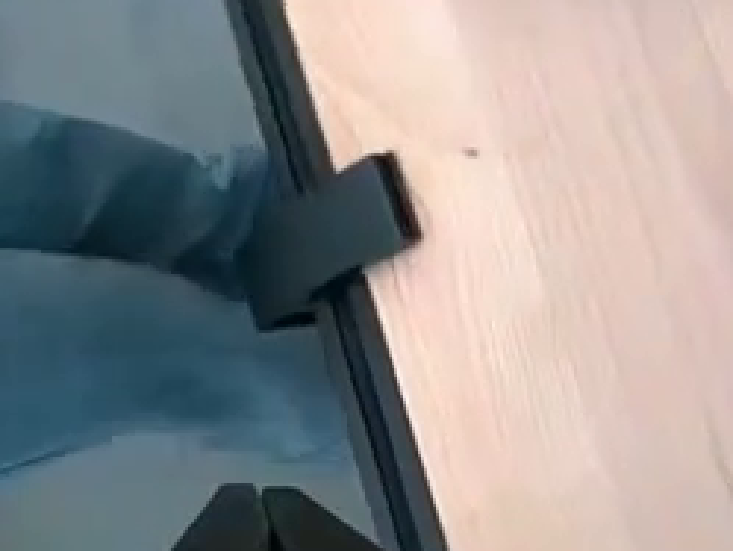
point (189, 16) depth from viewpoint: 154.3 centimeters
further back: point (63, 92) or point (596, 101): point (63, 92)
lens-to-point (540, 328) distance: 23.5 centimeters
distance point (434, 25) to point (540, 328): 8.0 centimeters
